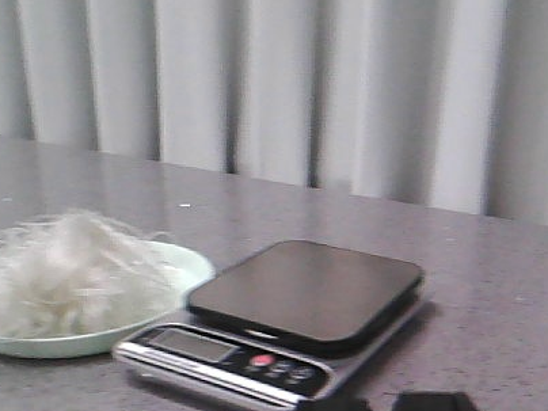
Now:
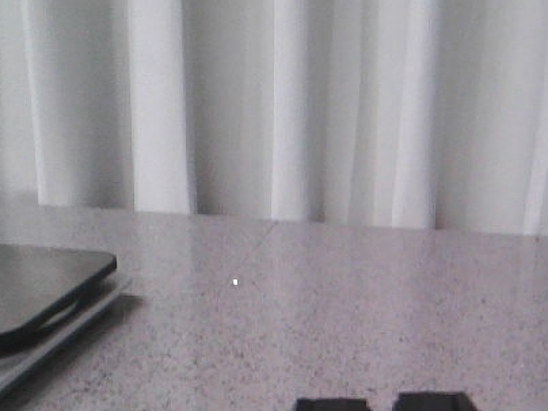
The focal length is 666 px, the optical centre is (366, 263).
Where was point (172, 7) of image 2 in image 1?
[488, 20]
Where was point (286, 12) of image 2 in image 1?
out of view
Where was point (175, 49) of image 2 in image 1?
[485, 59]
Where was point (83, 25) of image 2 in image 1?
[404, 35]
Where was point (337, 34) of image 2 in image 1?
out of view
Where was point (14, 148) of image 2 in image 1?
[335, 142]
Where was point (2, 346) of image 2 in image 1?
[340, 350]
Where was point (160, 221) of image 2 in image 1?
[452, 220]
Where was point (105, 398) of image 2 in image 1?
hidden
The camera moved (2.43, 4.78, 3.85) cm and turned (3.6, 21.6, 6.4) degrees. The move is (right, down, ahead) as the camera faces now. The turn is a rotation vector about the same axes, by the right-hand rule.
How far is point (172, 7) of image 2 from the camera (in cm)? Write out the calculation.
Same point in image 1: (488, 20)
Lens distortion: small
Without the rotation = (488, 20) rotated by (-3.6, -21.6, -6.4) degrees = (209, 67)
Disparity in y = 67 − 7 = 60 px
Pixels from centre = 67 − 263 = -196 px
Depth = (focal length × move down − pixels from centre × move ahead) ÷ disparity = (666 × 4.78 − (-196) × 3.85) ÷ 60 = (3183.48 − (-754.6)) ÷ 60 = 3938.08 ÷ 60 = 65.6 cm
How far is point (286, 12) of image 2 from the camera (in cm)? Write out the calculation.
Same point in image 1: out of view, so can't triangulate
Estimated depth ≈ 66.4 cm
